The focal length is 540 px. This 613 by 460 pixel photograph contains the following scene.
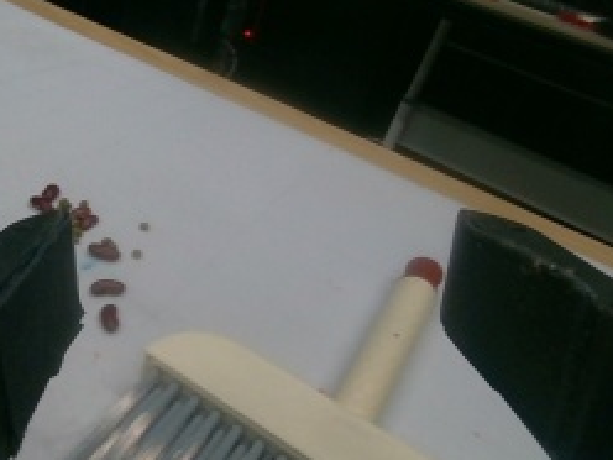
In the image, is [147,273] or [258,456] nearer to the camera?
[258,456]

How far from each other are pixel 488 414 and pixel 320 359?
8.5 cm

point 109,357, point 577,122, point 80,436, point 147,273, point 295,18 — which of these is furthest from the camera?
point 295,18

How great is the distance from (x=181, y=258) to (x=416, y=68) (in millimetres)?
1568

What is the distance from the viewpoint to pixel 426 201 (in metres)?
0.45

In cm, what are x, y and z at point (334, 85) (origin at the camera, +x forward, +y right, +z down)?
(190.7, 9.0, -50.4)

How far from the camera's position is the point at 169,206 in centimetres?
32.8

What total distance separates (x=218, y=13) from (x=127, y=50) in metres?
1.45

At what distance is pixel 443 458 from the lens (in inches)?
9.64

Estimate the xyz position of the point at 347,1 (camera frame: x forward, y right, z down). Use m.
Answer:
(1.788, 0.125, -0.747)

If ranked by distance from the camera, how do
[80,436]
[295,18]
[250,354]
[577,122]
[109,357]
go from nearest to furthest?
[80,436] < [109,357] < [250,354] < [577,122] < [295,18]

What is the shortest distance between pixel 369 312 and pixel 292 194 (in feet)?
0.39

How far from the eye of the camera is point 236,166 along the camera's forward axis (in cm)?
39.8

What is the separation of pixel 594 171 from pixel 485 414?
161.2 centimetres

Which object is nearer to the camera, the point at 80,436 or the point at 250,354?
the point at 80,436

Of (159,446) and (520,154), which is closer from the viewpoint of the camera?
(159,446)

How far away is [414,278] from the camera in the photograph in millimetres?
334

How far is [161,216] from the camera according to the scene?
1.042 feet

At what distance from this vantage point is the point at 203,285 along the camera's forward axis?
280 mm

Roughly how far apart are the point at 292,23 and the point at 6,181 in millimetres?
1785

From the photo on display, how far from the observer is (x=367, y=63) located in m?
1.81

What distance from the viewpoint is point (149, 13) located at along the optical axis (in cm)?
146.2

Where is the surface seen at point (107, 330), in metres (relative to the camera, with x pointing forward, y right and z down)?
(0.233, -0.090, 0.046)
